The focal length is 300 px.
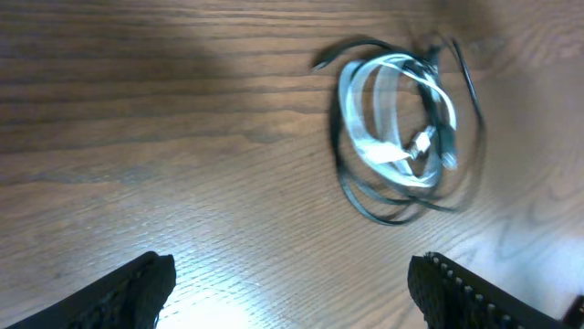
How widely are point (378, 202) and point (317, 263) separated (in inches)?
3.11

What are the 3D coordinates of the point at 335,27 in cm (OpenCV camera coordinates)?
(3.4, -11.3, 24.4)

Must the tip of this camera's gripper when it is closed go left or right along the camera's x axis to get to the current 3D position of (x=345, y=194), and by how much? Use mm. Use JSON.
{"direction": "right", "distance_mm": 43}

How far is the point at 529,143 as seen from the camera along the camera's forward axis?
0.417 m

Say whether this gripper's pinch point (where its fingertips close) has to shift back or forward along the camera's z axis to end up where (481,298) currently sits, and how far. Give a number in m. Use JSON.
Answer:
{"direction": "back", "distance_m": 0.029}

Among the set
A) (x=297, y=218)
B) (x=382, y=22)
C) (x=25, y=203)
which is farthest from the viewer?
(x=382, y=22)

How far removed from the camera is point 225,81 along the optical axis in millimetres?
195

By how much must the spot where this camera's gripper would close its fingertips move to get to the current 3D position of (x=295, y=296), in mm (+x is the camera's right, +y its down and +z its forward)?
(2, 62, 120)

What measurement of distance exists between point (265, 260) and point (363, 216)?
9.5cm

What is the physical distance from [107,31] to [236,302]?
17.9cm

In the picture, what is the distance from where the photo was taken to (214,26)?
19.3 centimetres

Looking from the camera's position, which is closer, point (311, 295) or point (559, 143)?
point (311, 295)

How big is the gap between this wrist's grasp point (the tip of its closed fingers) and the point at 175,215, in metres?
0.106

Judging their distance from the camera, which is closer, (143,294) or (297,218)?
(143,294)

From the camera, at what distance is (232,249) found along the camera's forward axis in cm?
19.3

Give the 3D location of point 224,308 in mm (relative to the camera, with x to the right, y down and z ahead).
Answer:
(-45, 92, 188)

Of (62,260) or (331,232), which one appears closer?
(62,260)

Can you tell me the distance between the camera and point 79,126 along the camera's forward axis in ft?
0.503

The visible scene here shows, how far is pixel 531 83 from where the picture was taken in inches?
16.87

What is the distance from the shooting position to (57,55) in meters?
0.150

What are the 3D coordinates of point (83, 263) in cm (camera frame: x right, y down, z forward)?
(-10.9, 5.1, 15.2)

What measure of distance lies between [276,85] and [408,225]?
178mm

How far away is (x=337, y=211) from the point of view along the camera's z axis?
0.238 meters

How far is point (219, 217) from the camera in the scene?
189 millimetres

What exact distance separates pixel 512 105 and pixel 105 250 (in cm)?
47.9

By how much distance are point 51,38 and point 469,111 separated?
14.92 inches

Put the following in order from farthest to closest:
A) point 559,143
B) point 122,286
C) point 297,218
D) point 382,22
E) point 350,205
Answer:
1. point 559,143
2. point 382,22
3. point 350,205
4. point 297,218
5. point 122,286
